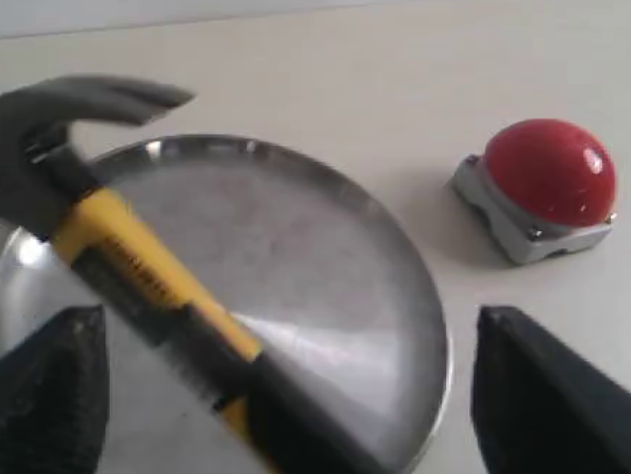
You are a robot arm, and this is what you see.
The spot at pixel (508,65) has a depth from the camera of 65 cm.
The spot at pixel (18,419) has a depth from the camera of 8 cm.
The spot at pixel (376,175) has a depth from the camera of 52 cm.
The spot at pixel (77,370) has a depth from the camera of 10 cm.
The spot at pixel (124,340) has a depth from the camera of 40 cm.
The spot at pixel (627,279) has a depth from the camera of 52 cm.
